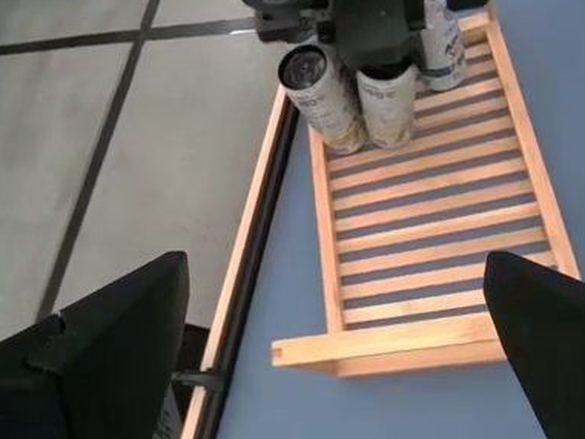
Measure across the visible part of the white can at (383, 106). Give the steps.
Real size ~ 5.1 cm
Endpoints: (363, 111), (413, 101)
Size in the image = sqrt((413 - 363)**2 + (111 - 101)**2) = 51 px
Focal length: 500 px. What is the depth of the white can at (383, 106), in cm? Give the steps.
Distance from the camera = focal length * real size / size in the image = 500 * 5.1 / 51 = 50.0 cm
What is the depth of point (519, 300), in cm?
9.2
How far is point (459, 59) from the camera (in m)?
0.57
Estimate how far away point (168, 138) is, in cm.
200.3
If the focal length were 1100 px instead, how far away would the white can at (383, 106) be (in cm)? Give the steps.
Distance from the camera = focal length * real size / size in the image = 1100 * 5.1 / 51 = 110.0 cm
